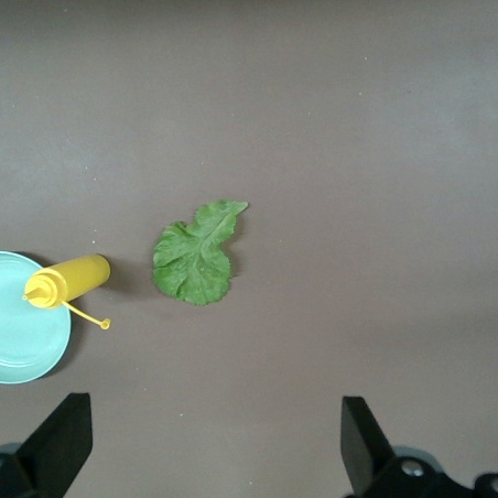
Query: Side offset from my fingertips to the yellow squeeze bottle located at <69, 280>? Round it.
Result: That's 19 cm left.
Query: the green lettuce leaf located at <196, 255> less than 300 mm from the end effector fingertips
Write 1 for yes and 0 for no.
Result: 0
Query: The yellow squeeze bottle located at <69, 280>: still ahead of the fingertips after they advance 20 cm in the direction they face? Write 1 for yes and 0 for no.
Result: 1
